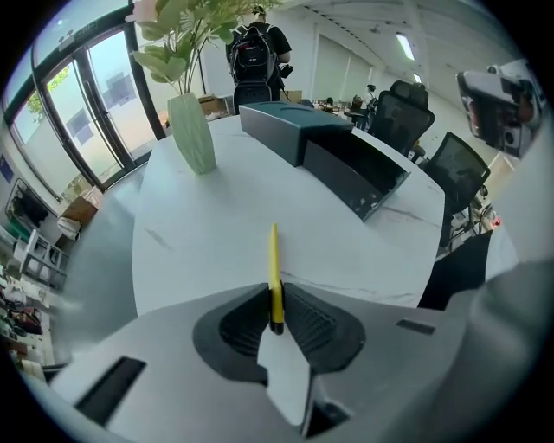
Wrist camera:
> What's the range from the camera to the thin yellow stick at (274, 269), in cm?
Approximately 12.3 centimeters.
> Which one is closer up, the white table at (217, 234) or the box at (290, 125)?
It looks like the white table is nearer.
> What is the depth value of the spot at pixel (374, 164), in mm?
Depth: 201 millimeters.
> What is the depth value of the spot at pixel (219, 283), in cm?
About 11.1 centimeters.
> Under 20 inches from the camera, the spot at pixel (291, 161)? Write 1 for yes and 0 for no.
1
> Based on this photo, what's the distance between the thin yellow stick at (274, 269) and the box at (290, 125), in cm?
19.9 centimeters or so.
